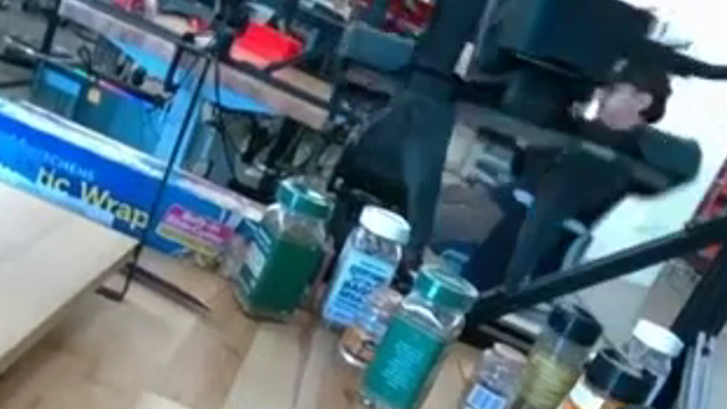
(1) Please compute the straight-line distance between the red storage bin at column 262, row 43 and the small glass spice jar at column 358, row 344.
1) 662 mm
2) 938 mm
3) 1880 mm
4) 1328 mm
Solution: 3) 1880 mm
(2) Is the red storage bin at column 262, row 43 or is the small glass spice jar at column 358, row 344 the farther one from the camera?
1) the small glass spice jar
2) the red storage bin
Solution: 2) the red storage bin
